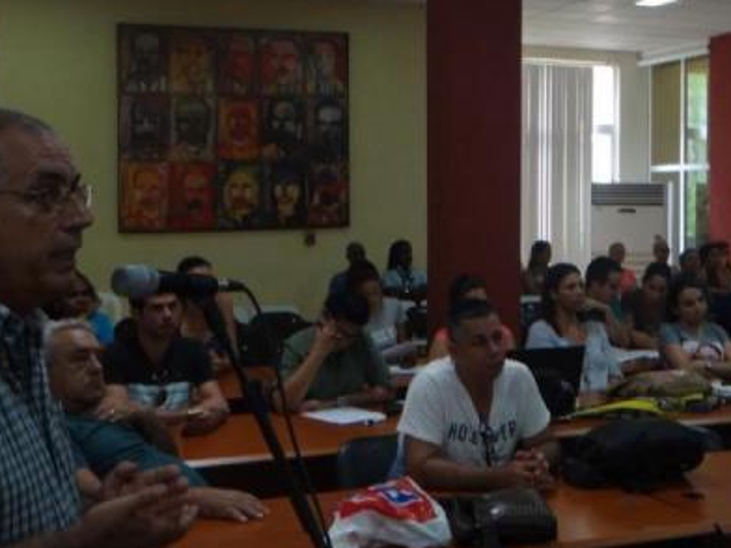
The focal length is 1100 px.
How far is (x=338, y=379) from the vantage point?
5074mm

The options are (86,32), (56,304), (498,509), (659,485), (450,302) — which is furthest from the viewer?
(86,32)

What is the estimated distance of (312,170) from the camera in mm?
10426

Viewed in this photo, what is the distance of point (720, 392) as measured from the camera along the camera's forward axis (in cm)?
493

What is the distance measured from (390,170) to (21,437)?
928 centimetres

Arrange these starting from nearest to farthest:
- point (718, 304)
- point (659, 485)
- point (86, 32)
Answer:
1. point (659, 485)
2. point (718, 304)
3. point (86, 32)

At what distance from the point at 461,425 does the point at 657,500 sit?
680 mm

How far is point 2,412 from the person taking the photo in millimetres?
1465

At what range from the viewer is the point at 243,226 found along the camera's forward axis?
404 inches

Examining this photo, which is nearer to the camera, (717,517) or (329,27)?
(717,517)

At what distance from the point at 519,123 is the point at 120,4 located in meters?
5.33

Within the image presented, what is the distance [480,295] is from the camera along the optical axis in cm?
537

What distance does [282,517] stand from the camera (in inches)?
122

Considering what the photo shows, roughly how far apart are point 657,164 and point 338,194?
5417 mm

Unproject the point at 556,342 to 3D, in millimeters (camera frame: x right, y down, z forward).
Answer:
(934, 334, 5346)

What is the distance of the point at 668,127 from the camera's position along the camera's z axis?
13.9 metres

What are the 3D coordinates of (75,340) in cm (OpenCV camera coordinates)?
(-80, 18, 327)

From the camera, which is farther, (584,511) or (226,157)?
(226,157)

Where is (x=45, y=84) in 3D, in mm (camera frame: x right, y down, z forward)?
(-2728, -1646, 9874)

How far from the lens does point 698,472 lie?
3.47m

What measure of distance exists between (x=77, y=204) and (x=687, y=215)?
12.9m

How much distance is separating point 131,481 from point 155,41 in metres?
8.81

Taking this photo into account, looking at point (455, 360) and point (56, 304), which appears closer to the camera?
point (56, 304)
